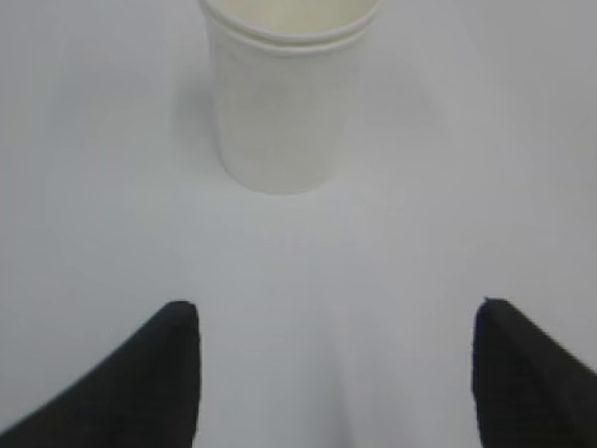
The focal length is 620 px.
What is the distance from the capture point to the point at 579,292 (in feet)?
0.819

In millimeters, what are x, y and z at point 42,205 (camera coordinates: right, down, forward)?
(-103, -8, 258)

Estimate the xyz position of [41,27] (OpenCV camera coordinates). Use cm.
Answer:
(-13.9, -10.6, 33.9)

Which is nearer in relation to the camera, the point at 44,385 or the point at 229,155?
the point at 44,385

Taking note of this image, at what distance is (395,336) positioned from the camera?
23.1cm

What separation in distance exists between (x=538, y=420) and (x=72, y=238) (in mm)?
201

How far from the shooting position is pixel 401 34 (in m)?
0.367

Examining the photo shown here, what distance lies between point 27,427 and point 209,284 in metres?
0.160

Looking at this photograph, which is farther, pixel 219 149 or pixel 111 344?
pixel 219 149

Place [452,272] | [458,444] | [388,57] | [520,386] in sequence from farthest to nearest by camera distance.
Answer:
1. [388,57]
2. [452,272]
3. [458,444]
4. [520,386]

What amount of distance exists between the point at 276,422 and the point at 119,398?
0.416 feet

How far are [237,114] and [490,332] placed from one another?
0.515 ft

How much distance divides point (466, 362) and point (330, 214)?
0.272 ft

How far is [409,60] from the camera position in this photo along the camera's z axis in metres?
0.351

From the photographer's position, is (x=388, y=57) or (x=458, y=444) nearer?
(x=458, y=444)

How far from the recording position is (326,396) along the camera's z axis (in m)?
0.213

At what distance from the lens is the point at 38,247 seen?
0.245 m

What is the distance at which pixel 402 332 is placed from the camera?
23.2 centimetres

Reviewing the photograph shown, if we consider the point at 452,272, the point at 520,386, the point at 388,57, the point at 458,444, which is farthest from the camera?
the point at 388,57

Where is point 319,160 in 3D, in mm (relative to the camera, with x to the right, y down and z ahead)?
(9, -27, 265)

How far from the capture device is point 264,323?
23.0 centimetres

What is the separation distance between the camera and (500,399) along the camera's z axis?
0.343ft

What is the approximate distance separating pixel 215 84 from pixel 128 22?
137 mm
